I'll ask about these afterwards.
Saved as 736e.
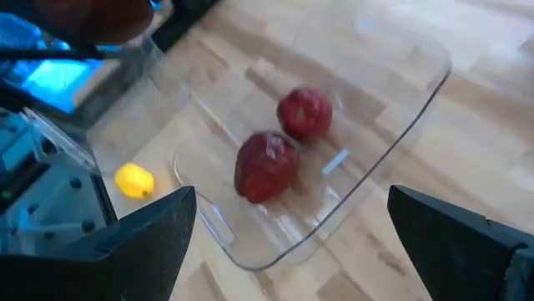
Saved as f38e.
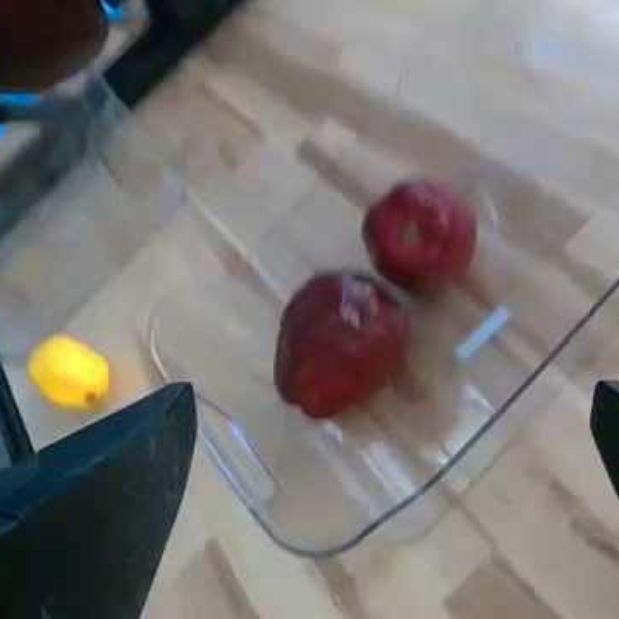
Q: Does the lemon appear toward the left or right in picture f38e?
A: left
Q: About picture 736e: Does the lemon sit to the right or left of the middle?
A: left
